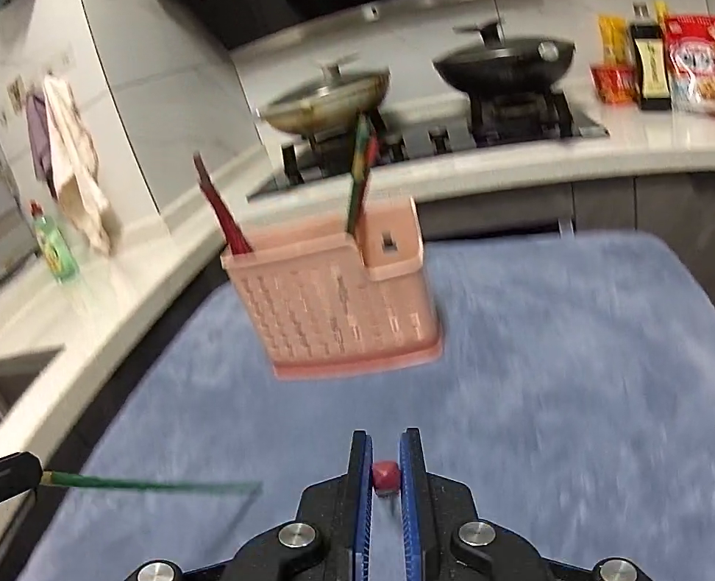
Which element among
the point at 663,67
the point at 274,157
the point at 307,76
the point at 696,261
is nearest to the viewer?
the point at 696,261

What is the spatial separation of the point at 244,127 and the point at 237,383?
3.431ft

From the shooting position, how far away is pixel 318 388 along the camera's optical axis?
456mm

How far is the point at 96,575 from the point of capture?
1.003 ft

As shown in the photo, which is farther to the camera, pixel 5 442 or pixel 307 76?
pixel 307 76

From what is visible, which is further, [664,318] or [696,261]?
[696,261]

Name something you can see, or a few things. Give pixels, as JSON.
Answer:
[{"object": "green chopstick", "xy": [150, 485]}]

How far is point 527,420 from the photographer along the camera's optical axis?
34.3 cm

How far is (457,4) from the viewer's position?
1.071m

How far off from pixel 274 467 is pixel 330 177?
0.671m

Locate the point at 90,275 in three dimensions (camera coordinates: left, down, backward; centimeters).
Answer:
(62.9, -4.9, -94.1)

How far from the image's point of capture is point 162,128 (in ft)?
3.128

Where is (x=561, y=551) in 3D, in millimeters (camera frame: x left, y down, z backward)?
(-131, 167, -239)

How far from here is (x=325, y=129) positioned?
39.20 inches

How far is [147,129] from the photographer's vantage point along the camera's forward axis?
90.5 cm

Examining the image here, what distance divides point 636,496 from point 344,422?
25.8 centimetres

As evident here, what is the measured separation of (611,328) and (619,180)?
1.395 feet

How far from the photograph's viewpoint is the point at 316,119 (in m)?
0.946
